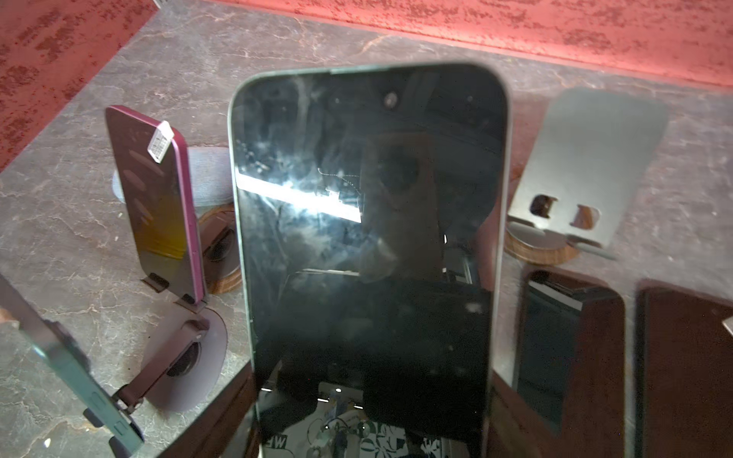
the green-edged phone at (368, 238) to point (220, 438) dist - 0.063 m.
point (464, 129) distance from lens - 0.060 m.
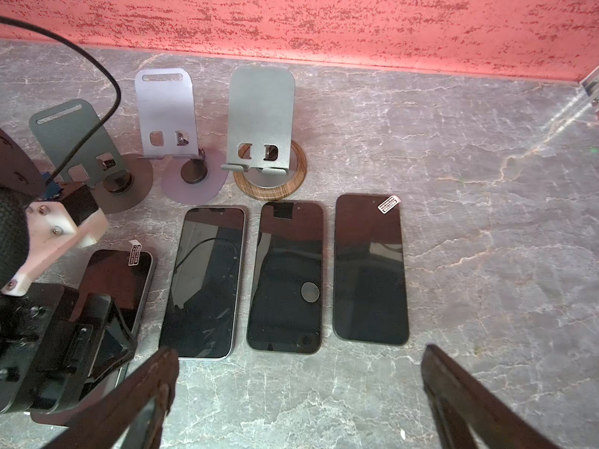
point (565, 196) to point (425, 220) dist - 0.169 m.
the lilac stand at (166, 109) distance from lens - 0.251 m.
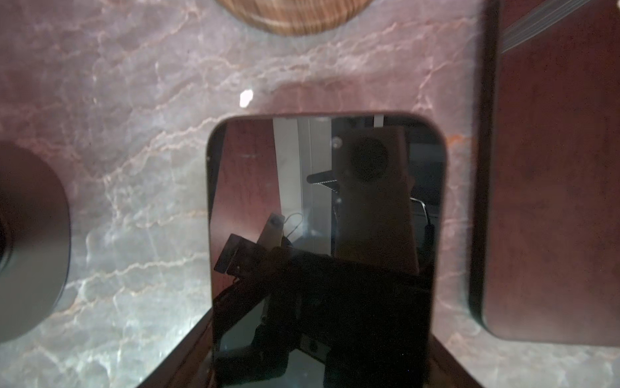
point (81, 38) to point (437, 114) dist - 0.161 m.
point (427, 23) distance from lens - 0.101 m.
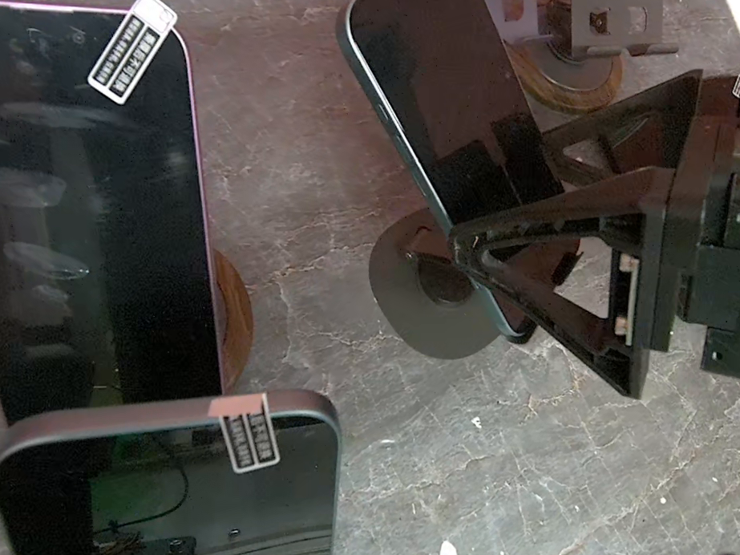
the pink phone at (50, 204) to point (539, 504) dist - 0.240 m.
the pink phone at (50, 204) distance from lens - 0.179 m.
